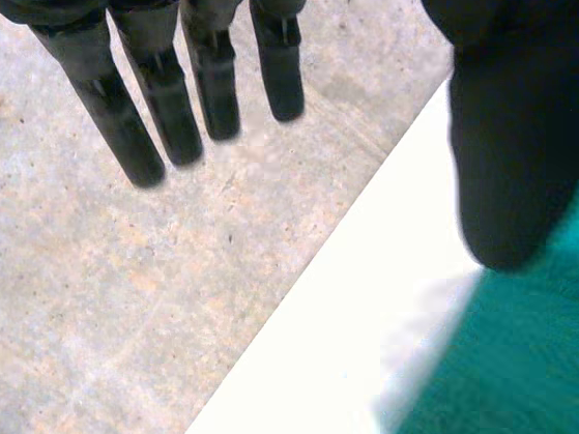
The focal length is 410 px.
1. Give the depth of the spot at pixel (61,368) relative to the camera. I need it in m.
0.462 m
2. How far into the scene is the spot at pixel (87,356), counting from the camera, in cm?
46.7 cm
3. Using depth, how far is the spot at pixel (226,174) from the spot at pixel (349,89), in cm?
19.7 cm
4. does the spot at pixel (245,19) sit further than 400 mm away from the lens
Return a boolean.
true
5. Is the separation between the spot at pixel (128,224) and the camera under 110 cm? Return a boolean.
true
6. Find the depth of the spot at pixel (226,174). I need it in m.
0.505 m
